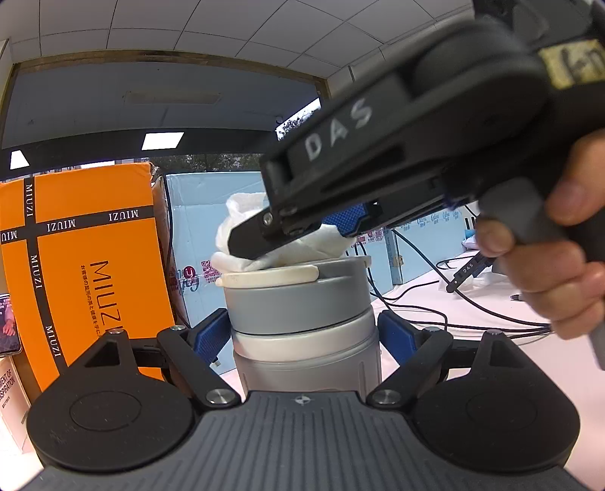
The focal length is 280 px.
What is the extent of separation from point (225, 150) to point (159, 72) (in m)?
1.718

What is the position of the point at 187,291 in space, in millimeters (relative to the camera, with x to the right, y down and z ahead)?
(-148, 57, 339)

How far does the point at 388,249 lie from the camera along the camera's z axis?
0.671 m

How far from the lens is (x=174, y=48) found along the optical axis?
179.2 centimetres

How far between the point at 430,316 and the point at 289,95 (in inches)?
132.26

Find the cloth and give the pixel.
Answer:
[226, 237]

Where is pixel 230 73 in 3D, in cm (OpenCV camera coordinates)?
(-74.5, -176.6, 243.0)

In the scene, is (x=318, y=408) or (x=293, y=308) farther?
(x=293, y=308)

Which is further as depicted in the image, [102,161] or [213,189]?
[102,161]

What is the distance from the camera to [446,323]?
37.4 cm

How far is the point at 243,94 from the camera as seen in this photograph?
9.523ft

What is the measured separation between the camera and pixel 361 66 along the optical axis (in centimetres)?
256.3

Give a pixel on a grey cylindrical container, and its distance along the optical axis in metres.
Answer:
[303,325], 0.105 metres

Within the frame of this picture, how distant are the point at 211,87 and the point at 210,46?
699 millimetres

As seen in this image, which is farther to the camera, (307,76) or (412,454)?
(307,76)

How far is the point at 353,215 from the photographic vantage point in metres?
0.142

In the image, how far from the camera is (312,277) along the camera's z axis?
0.345ft

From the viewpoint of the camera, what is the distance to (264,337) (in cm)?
10.8

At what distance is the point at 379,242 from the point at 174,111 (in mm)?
3267
